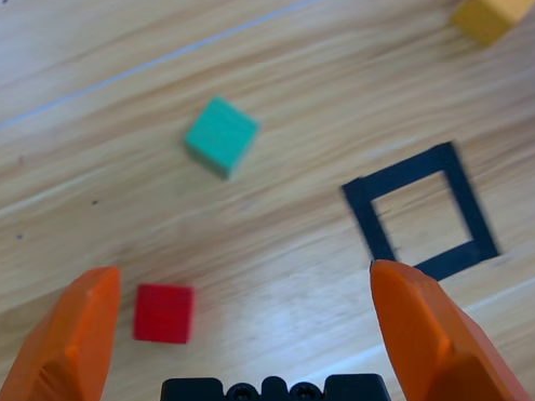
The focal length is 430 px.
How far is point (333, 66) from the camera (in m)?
0.350
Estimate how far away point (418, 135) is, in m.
0.348
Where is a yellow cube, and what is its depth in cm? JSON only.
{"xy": [485, 15], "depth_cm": 32.4}
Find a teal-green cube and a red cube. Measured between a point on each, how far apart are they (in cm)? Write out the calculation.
Teal-green cube: pixel (222, 136), depth ≈ 30.6 cm
Red cube: pixel (163, 311), depth ≈ 30.8 cm
Gap across the image ≈ 13.3 cm
Depth gap = 30.8 − 30.6 = 0.2 cm
Distance = √(gap across the image² + depth gap²) = √(13.3² + 0.2²) = 13.3 cm
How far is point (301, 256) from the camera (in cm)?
34.4
